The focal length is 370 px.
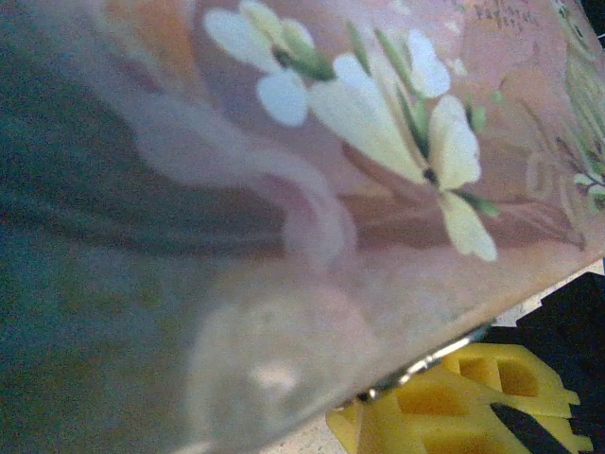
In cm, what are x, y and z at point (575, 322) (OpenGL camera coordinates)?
(9.2, -3.2, -12.3)

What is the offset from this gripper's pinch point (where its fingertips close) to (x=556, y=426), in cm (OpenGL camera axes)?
(6.5, -1.8, -0.2)

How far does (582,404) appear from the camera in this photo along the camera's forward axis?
3.96 inches

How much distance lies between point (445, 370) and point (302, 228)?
43mm

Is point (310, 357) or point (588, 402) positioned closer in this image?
point (310, 357)

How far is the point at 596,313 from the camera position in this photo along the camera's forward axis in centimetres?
11.7

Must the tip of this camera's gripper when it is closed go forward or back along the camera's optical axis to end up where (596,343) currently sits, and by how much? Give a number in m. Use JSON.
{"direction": "forward", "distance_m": 0.022}

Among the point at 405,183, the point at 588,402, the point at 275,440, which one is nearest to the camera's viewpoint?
the point at 275,440

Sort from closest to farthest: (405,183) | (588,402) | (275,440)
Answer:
(275,440) < (405,183) < (588,402)

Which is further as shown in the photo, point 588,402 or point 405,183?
point 588,402

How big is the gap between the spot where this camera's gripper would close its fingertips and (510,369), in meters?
0.06

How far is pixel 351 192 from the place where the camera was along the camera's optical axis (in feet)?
0.22

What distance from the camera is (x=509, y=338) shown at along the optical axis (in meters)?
0.11

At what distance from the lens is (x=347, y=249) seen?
0.06m

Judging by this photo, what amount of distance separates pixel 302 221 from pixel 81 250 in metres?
0.03

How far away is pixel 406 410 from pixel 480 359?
52mm

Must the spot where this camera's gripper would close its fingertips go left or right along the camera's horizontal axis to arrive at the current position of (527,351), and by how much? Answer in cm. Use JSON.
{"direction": "right", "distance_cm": 6.6}

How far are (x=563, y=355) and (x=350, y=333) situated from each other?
89mm

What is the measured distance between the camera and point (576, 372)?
10.7 centimetres

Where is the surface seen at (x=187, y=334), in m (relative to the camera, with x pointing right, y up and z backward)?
(-0.015, -0.014, -0.049)

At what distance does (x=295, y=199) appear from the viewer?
0.06 metres

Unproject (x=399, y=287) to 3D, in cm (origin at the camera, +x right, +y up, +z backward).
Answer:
(1.8, -1.1, -6.7)

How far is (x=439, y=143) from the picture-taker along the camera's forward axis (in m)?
0.08

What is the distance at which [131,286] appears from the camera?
0.152ft

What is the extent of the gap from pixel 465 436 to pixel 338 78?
0.06 meters
